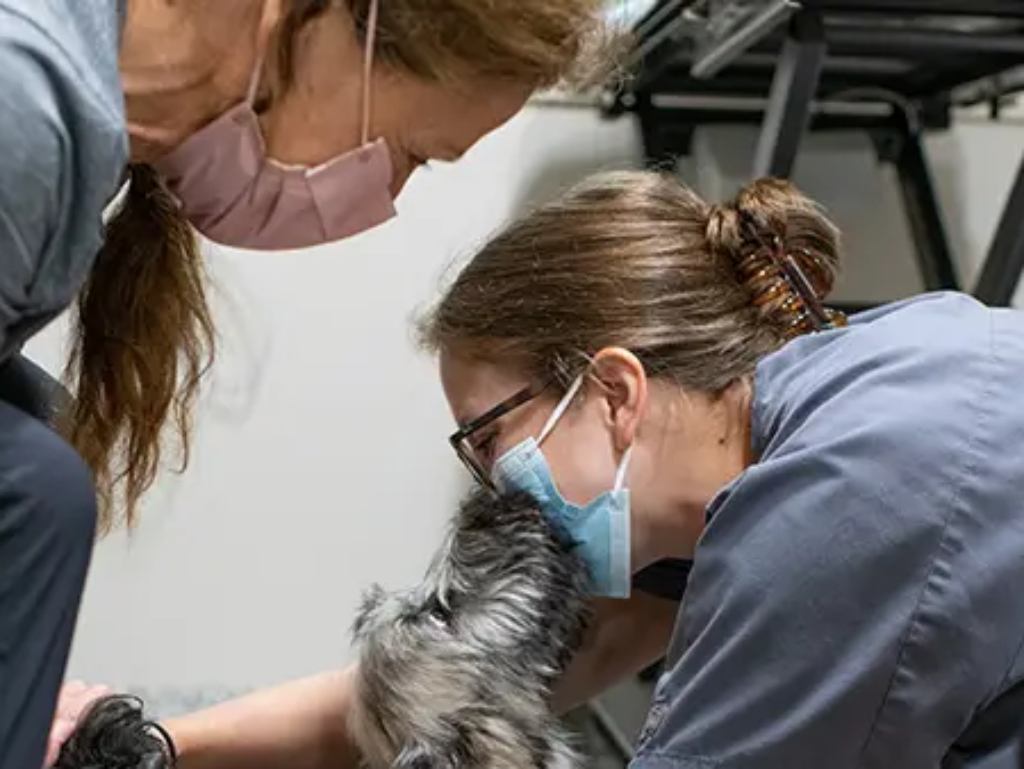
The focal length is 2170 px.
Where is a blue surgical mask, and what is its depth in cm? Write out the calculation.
Pixel: (576, 519)
Opposite edges: (529, 440), (629, 594)
Size in the image = √((629 - 529)² + (594 - 440)²) = 184 px
Physical size ≈ 11.8 cm
Distance from the camera = focal length · physical size / size in the image = 2170 · 11.8 / 184 = 139.2 cm
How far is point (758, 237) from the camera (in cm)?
137.0
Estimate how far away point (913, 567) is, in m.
1.171
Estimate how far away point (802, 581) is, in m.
1.176
